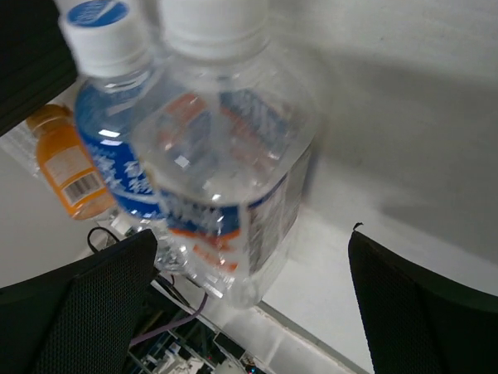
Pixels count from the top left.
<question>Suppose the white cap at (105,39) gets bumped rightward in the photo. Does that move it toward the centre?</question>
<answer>yes</answer>
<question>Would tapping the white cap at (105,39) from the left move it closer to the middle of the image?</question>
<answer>yes</answer>
